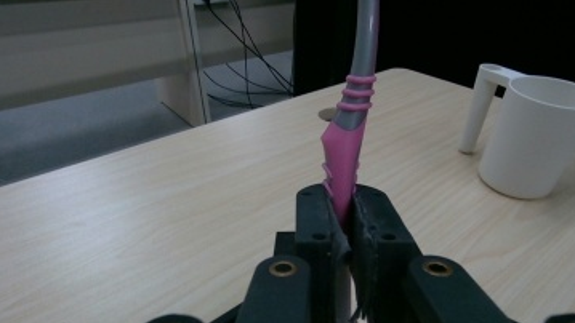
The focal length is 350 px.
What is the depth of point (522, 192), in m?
0.331
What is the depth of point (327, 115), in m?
0.478
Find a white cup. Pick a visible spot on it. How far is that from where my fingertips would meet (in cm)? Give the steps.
Where the fingertips would meet: pixel (340, 212), depth ≈ 11.4 cm
White cup: pixel (551, 107), depth ≈ 27.8 cm
Ahead = object depth − fingertip depth = 27.8 − 11.4 = 16.4 cm
Right of the fingertips ≈ 18.4 cm
Down from the fingertips ≈ -7.3 cm
Total distance = √(ahead² + right² + down²) = √(16.4² + 18.4² + (-7.3)²) = 25.7 cm
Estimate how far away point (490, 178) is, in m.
0.347
